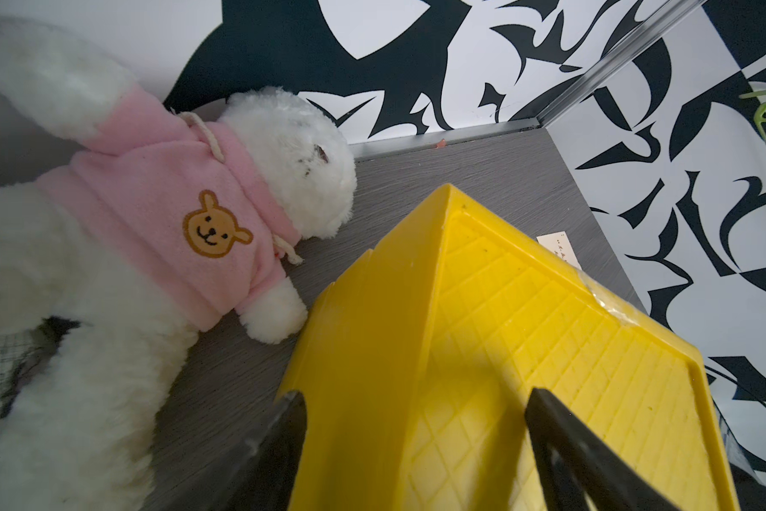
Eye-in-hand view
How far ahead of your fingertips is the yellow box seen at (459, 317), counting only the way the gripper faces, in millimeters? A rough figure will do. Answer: 14 mm
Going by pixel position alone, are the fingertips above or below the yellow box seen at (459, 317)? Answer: Below
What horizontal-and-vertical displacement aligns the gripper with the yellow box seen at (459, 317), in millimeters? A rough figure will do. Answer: Right 16 mm, up 24 mm
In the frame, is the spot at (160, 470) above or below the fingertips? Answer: Below
